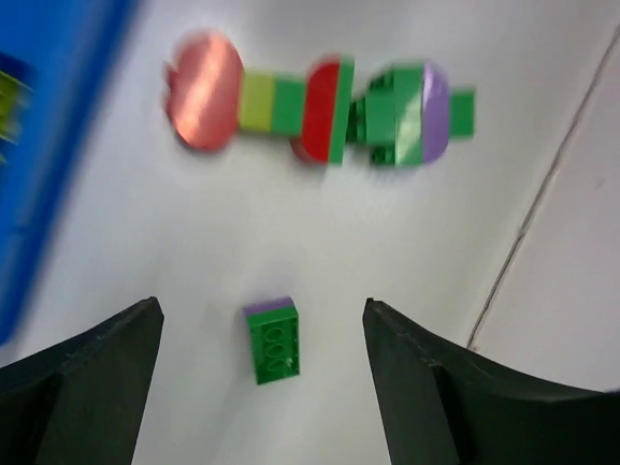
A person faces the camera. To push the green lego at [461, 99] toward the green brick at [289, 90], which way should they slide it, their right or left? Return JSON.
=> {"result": "right"}
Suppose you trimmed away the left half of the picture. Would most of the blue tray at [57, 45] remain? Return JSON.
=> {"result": "no"}
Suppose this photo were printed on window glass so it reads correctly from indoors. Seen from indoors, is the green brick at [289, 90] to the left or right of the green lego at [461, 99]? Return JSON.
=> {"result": "left"}
